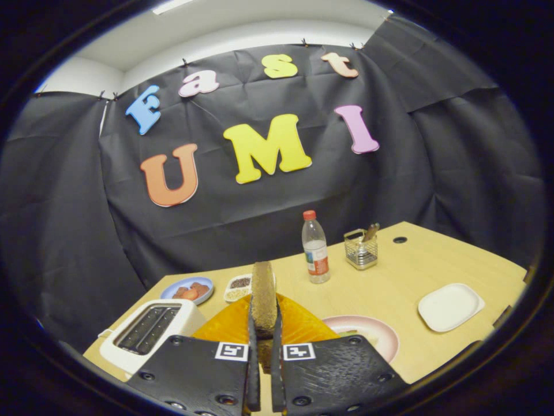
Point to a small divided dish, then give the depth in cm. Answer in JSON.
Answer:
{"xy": [239, 288], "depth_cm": 51.7}

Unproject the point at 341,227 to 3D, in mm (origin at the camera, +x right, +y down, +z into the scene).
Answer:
(313, 110, 863)

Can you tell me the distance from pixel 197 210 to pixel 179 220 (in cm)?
10.3

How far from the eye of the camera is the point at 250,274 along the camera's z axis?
1.986 ft

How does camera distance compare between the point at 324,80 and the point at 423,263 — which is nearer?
the point at 423,263

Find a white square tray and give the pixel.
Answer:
(449, 305)

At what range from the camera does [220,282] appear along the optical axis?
1.997 ft

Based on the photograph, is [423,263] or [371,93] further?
[371,93]

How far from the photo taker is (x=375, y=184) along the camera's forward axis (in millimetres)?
853

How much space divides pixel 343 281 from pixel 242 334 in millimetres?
455

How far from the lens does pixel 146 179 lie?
74.3 centimetres

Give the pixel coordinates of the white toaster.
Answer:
(152, 335)

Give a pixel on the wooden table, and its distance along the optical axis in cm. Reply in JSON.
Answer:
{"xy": [393, 271], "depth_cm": 40.4}

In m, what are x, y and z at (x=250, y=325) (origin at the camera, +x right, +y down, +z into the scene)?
(-0.014, 0.076, 0.084)

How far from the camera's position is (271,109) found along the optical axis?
78.1 cm

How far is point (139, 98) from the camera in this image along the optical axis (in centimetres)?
67.2

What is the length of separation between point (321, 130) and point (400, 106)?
578 mm

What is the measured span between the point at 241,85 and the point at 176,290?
1.111 m

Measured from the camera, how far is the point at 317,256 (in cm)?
46.0

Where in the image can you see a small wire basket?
[360, 249]

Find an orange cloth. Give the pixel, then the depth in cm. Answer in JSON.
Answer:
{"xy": [295, 324], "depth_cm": 8.7}

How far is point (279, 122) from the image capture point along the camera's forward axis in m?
0.793
